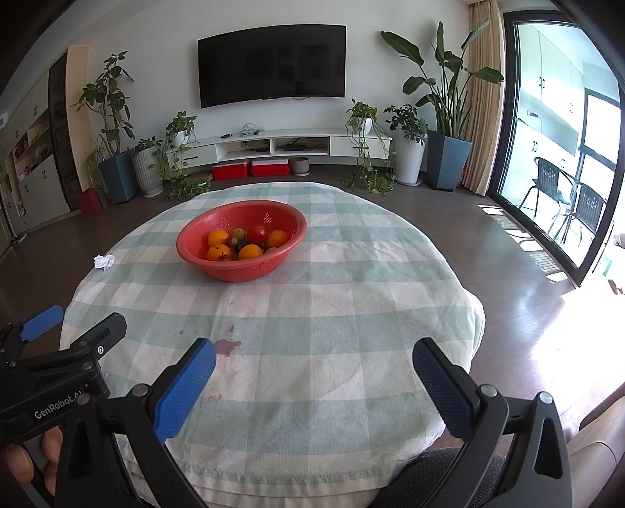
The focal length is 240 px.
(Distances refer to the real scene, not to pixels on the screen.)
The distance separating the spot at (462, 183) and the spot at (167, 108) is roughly 3.33 meters.
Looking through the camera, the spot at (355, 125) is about 1.74 meters away.
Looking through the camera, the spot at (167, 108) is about 1.64 meters away.
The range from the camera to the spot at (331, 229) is 0.44 meters.
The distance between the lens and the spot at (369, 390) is 0.21 meters.
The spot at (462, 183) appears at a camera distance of 2.29 meters.
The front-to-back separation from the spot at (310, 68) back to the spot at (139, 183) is 0.25 meters.
